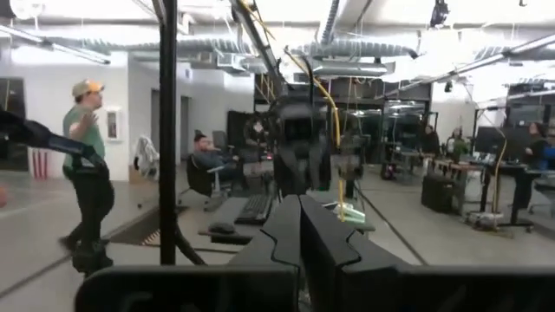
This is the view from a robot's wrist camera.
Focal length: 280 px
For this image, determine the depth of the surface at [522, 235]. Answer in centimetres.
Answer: roughly 395.2 cm
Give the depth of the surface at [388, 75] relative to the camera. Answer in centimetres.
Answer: roughly 596.5 cm
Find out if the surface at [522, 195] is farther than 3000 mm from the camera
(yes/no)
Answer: yes
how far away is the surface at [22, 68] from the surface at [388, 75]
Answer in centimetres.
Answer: roughly 726.5 cm
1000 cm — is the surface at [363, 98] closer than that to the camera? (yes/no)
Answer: yes
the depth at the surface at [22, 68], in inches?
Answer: roughly 211.5 in
